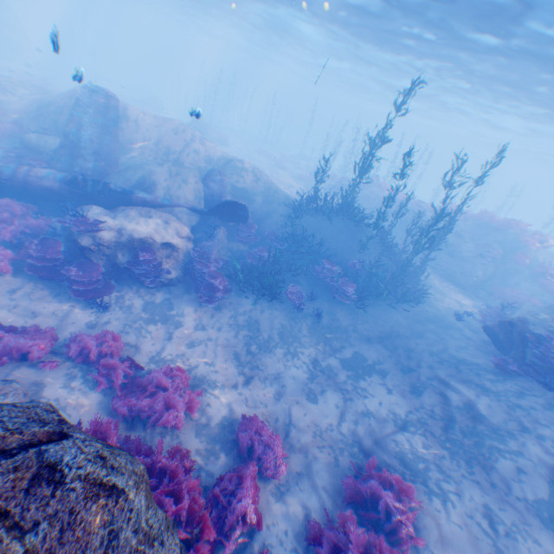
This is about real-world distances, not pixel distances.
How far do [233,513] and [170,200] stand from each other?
11419mm

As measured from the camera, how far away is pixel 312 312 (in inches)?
467

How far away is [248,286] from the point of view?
40.5ft

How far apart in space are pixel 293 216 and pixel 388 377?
9.38 meters

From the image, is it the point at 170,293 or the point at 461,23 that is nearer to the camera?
the point at 170,293

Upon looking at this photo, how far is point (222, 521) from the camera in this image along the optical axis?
4.97 meters

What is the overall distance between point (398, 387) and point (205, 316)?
7331mm

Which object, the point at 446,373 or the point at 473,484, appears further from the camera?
the point at 446,373

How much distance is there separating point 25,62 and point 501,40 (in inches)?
2088

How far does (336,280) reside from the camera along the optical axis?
12820mm

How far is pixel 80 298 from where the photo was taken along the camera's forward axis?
31.6 ft

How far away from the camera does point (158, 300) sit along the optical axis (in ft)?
35.2

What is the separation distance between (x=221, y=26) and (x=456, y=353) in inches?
1977

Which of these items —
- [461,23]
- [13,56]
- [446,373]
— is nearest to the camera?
[446,373]

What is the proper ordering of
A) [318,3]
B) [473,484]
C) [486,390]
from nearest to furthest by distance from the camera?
1. [473,484]
2. [486,390]
3. [318,3]

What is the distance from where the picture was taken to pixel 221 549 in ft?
15.7

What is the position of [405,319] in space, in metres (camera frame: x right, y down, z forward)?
(5.66, 1.89, 12.20)

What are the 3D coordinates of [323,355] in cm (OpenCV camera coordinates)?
(170, 287, 1016)

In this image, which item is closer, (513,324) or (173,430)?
(173,430)

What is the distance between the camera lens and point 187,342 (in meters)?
9.85

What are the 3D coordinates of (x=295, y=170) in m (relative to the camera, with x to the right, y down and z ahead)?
(2.37, -13.53, 35.34)

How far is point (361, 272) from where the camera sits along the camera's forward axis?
13703 millimetres

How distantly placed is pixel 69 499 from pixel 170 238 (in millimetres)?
9686
